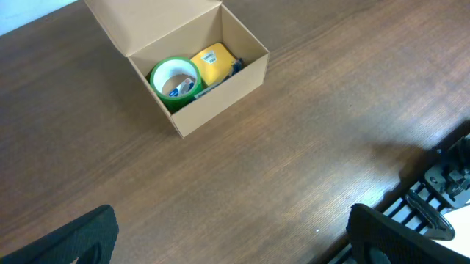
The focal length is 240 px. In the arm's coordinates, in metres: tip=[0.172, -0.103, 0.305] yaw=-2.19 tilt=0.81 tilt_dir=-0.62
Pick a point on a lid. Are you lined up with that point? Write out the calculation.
Lid: pixel (136, 21)
Going straight down, the gripper lands at: (233, 218)
Error right in the image ≈ -0.163 m
Error up in the image ≈ 0.304 m
Image right, in the arm's axes = (cos(yaw), sin(yaw)) = (cos(-2.19), sin(-2.19)) = (-0.580, -0.814)
Image up, in the arm's axes = (-sin(yaw), cos(yaw)) = (0.814, -0.580)
Move = error right · image right + error up · image up = -0.163 · (-0.580, -0.814) + 0.304 · (0.814, -0.580) = (0.342, -0.044) m
New position = tip + move = (0.172, -0.103) + (0.342, -0.044) = (0.514, -0.147) m
Length of the move = √(0.342² + (-0.044)²) = 0.345 m
Lined up (within 0.02 m)? 0.345 ≥ 0.02, so no
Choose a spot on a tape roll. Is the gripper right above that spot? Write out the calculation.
Tape roll: pixel (175, 66)
Going straight down, the gripper lands at: (233, 218)
Error right in the image ≈ -0.113 m
Error up in the image ≈ 0.273 m
Image right, in the arm's axes = (cos(yaw), sin(yaw)) = (cos(-2.19), sin(-2.19)) = (-0.580, -0.814)
Image up, in the arm's axes = (-sin(yaw), cos(yaw)) = (0.814, -0.580)
Move = error right · image right + error up · image up = -0.113 · (-0.580, -0.814) + 0.273 · (0.814, -0.580) = (0.288, -0.066) m
New position = tip + move = (0.172, -0.103) + (0.288, -0.066) = (0.460, -0.169) m
Length of the move = √(0.288² + (-0.066)²) = 0.295 m
Lined up (within 0.02 m)? 0.295 ≥ 0.02, so no
